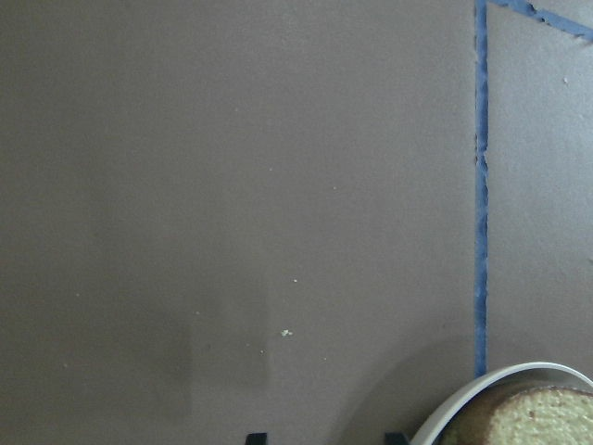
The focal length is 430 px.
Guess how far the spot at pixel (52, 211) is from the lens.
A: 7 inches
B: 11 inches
A
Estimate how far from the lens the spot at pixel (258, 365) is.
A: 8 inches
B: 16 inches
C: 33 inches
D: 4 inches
A
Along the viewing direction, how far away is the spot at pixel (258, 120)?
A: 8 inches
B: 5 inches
A
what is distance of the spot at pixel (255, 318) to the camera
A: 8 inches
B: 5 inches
A
